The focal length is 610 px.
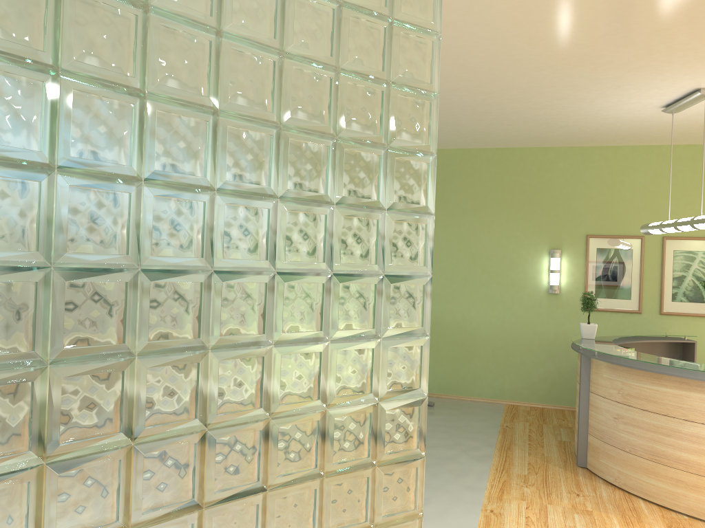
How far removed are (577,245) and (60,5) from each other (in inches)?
304

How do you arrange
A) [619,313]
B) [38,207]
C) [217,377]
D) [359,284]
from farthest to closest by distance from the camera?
[619,313], [359,284], [217,377], [38,207]

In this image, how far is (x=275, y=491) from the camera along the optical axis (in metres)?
1.68

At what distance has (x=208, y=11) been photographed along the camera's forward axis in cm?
151

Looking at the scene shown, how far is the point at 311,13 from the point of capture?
1730 mm

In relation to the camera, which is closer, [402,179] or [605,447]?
[402,179]

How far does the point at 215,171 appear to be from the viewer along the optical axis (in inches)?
60.3

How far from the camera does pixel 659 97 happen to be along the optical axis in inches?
225

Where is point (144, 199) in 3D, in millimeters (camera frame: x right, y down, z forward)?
(-474, -149, 1395)

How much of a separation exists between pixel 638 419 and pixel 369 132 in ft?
13.9

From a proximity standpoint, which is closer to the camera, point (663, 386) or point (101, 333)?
point (101, 333)

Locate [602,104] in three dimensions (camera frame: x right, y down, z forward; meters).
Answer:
(2.48, -1.58, 6.05)

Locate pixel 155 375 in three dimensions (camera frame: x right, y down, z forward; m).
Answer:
(-0.46, 0.26, 1.43)

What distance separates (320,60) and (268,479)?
1.19 metres

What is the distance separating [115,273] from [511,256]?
7471 millimetres

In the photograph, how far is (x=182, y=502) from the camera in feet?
4.89

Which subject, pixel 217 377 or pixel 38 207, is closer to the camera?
pixel 38 207

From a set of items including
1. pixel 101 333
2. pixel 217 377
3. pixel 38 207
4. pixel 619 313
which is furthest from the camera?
pixel 619 313

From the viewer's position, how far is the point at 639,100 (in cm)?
586

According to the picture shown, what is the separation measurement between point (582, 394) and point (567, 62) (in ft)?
9.82

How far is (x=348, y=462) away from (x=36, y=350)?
0.97 m

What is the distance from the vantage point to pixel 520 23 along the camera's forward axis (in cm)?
412

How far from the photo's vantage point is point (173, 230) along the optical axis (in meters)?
1.46
